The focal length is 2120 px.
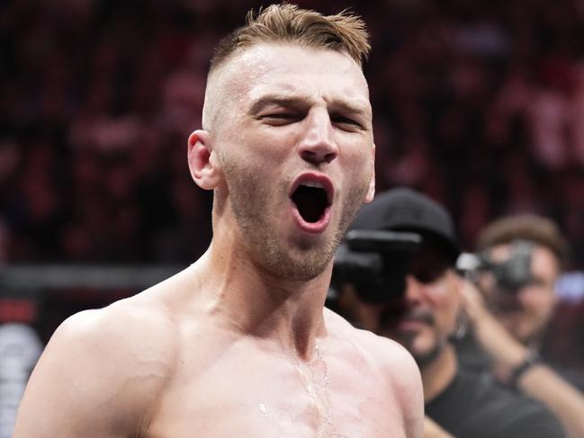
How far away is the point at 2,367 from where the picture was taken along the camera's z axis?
8.77m

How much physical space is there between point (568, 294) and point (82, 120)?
6557 mm

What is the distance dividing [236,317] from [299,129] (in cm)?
40

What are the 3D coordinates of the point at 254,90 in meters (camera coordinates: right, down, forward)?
(-0.06, -0.22, 3.63)

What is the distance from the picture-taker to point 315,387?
12.3 ft

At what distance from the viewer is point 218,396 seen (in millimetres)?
3475

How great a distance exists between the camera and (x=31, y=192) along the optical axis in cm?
1511

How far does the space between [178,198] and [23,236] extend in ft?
3.85

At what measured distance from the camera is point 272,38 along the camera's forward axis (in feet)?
12.4

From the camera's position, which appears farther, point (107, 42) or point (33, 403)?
point (107, 42)

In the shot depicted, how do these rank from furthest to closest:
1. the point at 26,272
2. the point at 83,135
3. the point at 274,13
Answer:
the point at 83,135, the point at 26,272, the point at 274,13

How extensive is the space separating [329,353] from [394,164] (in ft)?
38.5

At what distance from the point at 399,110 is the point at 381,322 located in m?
10.4

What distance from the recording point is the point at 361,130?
3756 mm

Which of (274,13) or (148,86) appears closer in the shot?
(274,13)

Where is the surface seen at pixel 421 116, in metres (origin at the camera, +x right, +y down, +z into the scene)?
(0.99, -0.78, 16.17)

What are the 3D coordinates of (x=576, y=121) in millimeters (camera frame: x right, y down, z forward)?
(2064, -706, 15367)

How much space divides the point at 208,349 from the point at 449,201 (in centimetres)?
1167

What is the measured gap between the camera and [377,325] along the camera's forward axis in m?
5.86

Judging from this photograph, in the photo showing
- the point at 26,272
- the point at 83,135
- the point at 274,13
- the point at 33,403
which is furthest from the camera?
the point at 83,135

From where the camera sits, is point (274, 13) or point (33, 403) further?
point (274, 13)

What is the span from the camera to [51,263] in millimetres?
13719

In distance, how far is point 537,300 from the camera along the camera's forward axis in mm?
9047
